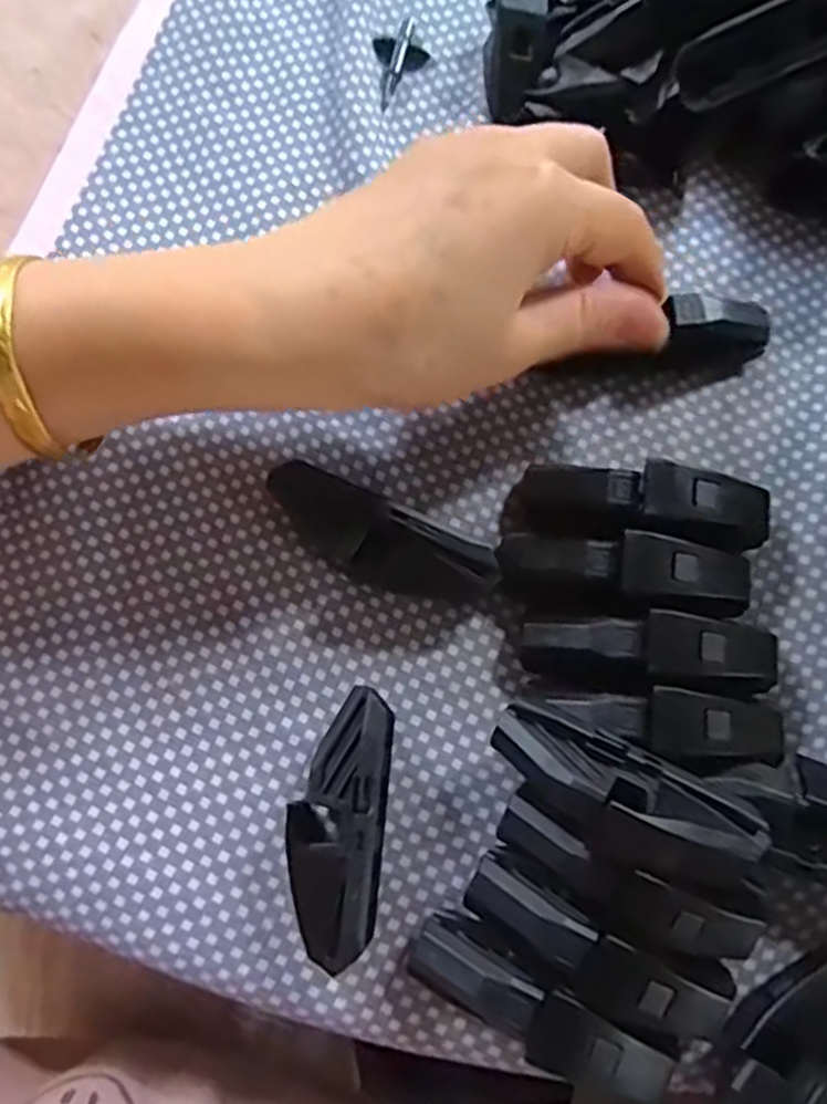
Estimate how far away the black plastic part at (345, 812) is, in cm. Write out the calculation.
Edges: (356, 686), (329, 974)
True size ≈ 8.0 cm
Apparent size = √((356 − 329)² + (974 − 686)²) = 289 px
Focal length ≈ 830 px
Distance = focal length × true size / apparent size = 830 × 8.0 / 289 = 23.0 cm
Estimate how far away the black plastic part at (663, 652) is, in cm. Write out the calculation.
Edges: (519, 647), (777, 656)
True size ≈ 7.4 cm
Apparent size = √((777 − 519)² + (656 − 647)²) = 258 px
Distance = focal length × true size / apparent size = 830 × 7.4 / 258 = 23.8 cm
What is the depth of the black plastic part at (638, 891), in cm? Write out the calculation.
Edges: (497, 837), (759, 937)
True size ≈ 7.5 cm
Apparent size = √((759 − 497)² + (937 − 837)²) = 280 px
Distance = focal length × true size / apparent size = 830 × 7.5 / 280 = 22.2 cm
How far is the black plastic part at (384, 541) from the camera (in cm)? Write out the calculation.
Edges: (267, 482), (495, 587)
True size ≈ 7.4 cm
Apparent size = √((495 − 267)² + (587 − 482)²) = 251 px
Distance = focal length × true size / apparent size = 830 × 7.4 / 251 = 24.5 cm
